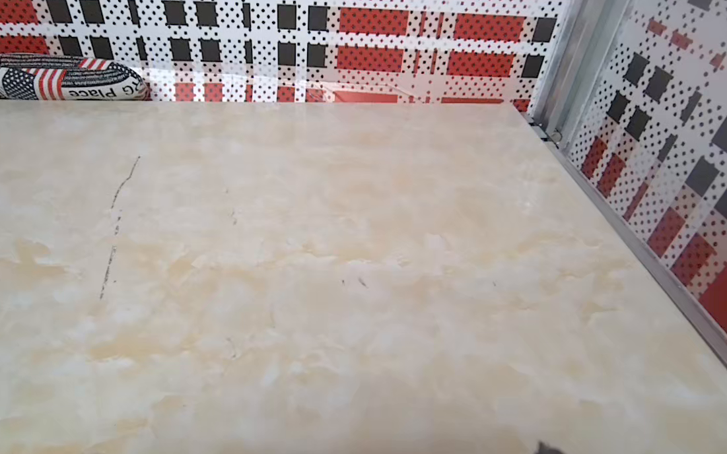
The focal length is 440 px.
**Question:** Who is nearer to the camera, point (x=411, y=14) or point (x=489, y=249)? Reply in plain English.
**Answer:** Point (x=489, y=249) is nearer.

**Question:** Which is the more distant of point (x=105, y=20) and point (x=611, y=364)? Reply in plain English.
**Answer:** It would be point (x=105, y=20).

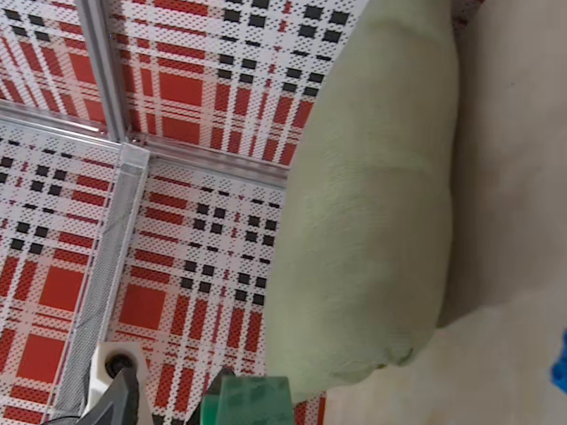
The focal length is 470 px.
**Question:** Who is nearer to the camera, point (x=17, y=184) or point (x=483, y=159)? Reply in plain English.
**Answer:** Point (x=483, y=159) is nearer.

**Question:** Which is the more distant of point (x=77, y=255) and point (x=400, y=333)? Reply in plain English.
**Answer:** It would be point (x=77, y=255).

